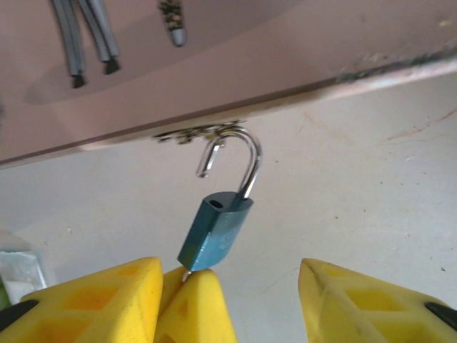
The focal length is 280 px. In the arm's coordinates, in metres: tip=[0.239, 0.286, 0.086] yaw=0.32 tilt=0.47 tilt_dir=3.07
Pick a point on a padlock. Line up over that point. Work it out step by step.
Padlock: pixel (223, 212)
Going straight down, the gripper lands at: (286, 196)
Error right in the picture: about -0.009 m
Error up in the picture: about 0.015 m (measured in the arm's xy plane; from this camera angle, the point appears below the landing spot)
Picture right, in the arm's axes = (cos(yaw), sin(yaw)) = (cos(0.32), sin(0.32)) = (0.949, 0.315)
Picture up, in the arm's axes = (-sin(yaw), cos(yaw)) = (-0.315, 0.949)
Move = error right * picture right + error up * picture up = -0.009 * (0.949, 0.315) + 0.015 * (-0.315, 0.949) = (-0.013, 0.011) m
Target = tip + move = (0.239, 0.286) + (-0.013, 0.011) = (0.226, 0.297) m
Distance to move = sqrt((-0.013)^2 + 0.011^2) = 0.017 m
Lined up already (within 0.02 m)? 0.017 < 0.02, so yes
